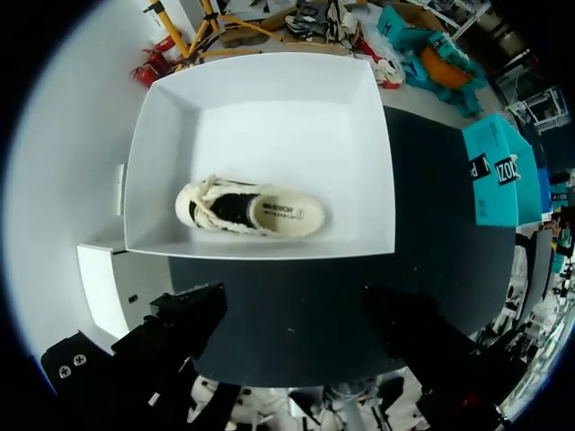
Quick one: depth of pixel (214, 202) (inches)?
11.1
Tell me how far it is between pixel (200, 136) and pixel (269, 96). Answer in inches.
6.5
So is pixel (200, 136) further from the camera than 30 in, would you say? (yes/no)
No.
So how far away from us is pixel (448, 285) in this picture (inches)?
13.7
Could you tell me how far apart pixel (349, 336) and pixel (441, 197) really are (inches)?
15.1
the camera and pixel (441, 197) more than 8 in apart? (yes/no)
Yes.
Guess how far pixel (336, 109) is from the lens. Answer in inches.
13.4
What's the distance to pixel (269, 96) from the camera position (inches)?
12.7
